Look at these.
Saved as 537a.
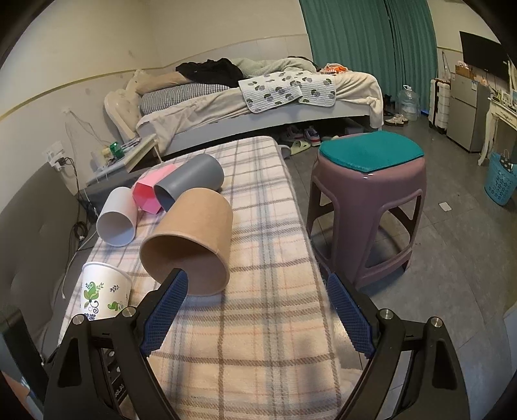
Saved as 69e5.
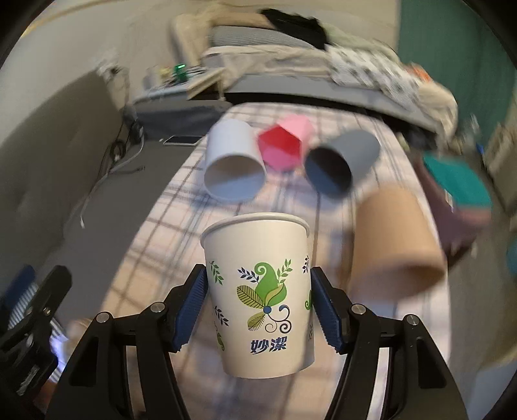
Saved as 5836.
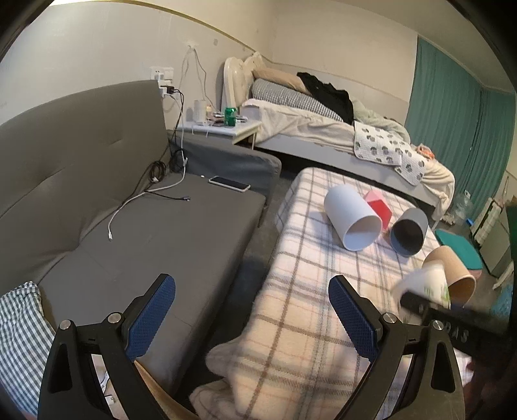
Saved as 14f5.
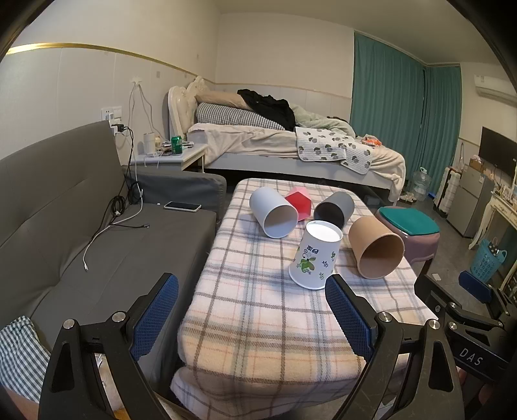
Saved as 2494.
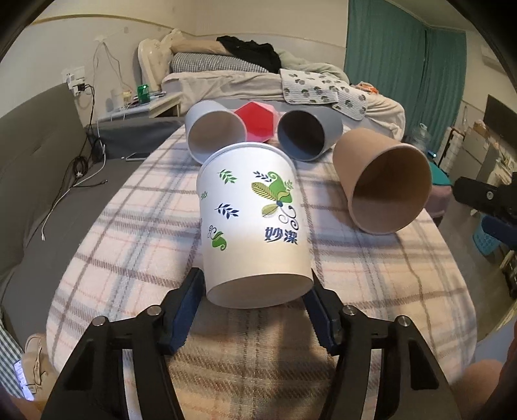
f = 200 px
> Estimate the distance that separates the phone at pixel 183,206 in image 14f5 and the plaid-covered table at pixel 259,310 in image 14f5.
approx. 72.8 cm
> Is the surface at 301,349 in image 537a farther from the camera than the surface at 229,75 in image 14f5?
no
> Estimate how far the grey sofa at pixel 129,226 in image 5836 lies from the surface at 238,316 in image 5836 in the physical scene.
approx. 43.7 cm
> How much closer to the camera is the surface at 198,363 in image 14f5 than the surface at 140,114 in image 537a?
118.2 cm
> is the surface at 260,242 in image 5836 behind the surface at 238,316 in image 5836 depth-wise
yes
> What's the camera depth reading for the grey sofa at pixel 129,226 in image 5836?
approx. 54.7 cm
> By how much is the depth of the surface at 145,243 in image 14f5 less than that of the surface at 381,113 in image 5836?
144.1 cm
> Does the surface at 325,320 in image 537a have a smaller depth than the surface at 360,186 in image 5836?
yes
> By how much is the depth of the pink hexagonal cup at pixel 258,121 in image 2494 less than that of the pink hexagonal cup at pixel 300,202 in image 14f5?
15.6 cm
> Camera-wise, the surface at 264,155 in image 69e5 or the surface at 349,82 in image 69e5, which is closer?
the surface at 264,155 in image 69e5
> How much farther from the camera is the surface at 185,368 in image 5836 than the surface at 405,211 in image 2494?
16.9 cm
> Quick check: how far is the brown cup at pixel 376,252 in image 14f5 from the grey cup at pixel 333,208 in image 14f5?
approx. 13.3 cm
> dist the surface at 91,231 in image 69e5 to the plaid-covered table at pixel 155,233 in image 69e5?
approx. 48.3 cm
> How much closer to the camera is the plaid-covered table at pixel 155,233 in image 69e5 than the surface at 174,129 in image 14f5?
119.3 cm
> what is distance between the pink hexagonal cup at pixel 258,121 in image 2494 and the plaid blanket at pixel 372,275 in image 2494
approx. 23.8 cm
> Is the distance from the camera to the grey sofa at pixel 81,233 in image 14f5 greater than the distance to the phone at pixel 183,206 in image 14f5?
no
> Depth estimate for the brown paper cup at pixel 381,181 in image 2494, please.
approx. 19.2 cm
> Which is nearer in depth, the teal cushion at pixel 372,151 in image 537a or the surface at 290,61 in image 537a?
the teal cushion at pixel 372,151 in image 537a
